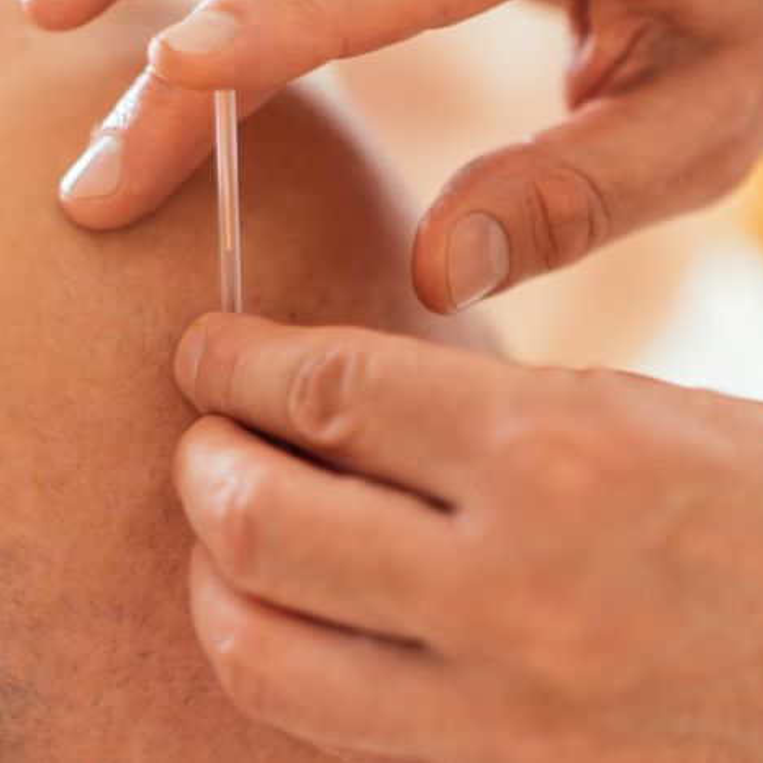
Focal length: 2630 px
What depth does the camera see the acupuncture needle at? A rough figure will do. ~38 centimetres.
